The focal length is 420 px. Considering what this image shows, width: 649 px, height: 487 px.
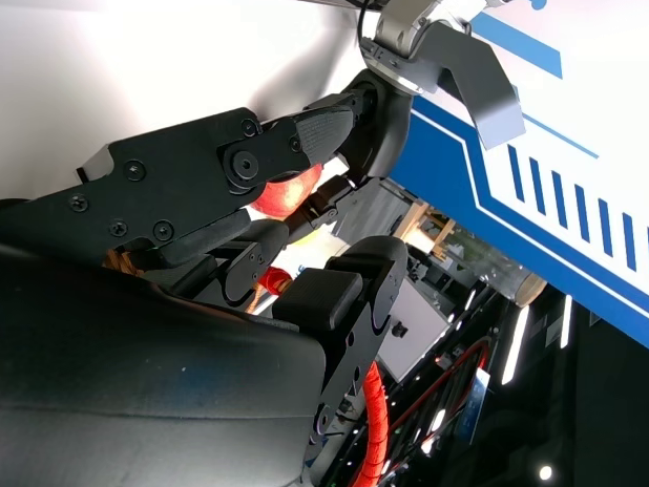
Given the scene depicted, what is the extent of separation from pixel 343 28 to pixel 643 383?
11.767 ft

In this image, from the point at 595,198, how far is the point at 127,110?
3.597ft

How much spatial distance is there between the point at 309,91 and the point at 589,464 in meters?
3.457

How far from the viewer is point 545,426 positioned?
10.939 feet

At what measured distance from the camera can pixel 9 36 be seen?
6.35 inches

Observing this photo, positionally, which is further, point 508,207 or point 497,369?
point 497,369

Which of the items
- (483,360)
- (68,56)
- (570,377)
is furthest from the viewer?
(483,360)

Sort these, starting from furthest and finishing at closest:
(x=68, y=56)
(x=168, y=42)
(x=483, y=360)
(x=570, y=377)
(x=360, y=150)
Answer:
(x=483, y=360)
(x=570, y=377)
(x=360, y=150)
(x=168, y=42)
(x=68, y=56)

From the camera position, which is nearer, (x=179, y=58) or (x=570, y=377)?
(x=179, y=58)

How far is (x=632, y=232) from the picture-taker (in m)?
0.999

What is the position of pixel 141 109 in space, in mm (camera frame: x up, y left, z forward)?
(78, 107, 240)

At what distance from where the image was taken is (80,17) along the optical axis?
0.180 metres

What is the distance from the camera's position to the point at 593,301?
1.134 metres

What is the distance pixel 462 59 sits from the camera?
0.291 metres

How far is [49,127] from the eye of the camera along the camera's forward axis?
0.198 metres

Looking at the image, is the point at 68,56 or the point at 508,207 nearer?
the point at 68,56

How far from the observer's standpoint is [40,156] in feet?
0.665

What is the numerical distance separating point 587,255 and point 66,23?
123.4cm

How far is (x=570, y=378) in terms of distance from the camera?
3460 mm

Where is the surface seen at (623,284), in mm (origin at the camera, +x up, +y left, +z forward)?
(-109, -783, 1069)

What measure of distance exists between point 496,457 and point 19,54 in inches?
166.31

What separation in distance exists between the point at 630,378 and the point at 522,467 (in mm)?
1073

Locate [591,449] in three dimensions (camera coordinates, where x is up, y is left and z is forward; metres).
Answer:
(-1.457, -1.885, 2.873)
